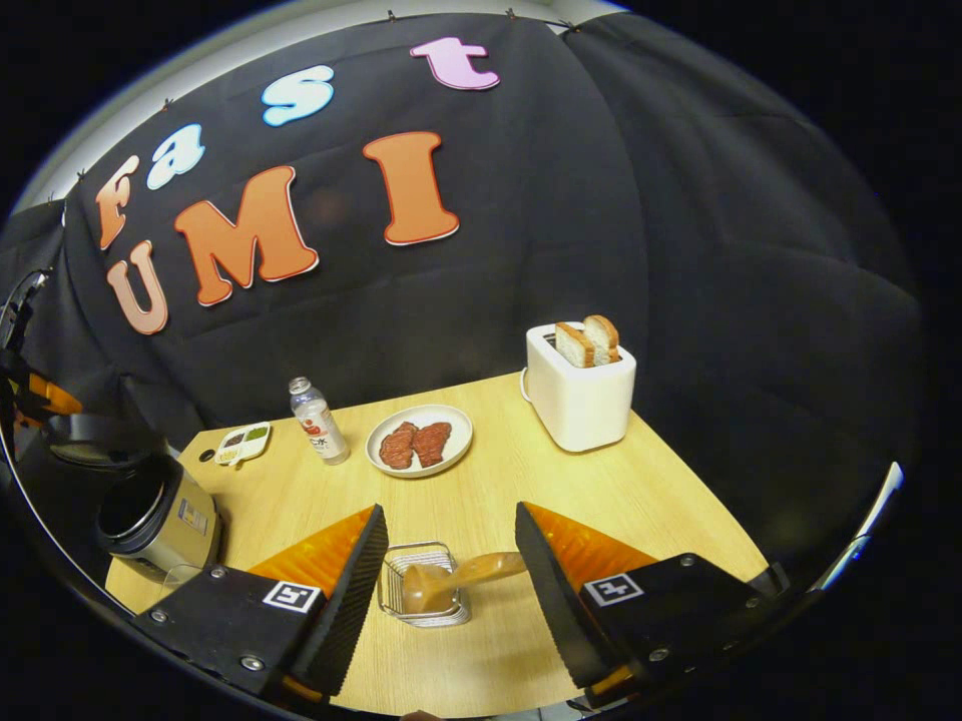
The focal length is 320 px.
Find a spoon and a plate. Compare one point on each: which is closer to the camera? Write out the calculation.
Spoon: pixel (425, 599), depth ≈ 20.0 cm
Plate: pixel (425, 414), depth ≈ 62.7 cm
Comparison: 20.0 < 62.7
Closer to the camera: spoon
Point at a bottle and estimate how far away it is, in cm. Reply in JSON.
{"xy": [309, 407], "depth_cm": 50.9}
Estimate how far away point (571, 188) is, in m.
0.586
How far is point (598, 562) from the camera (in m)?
0.081
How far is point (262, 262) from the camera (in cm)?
61.0
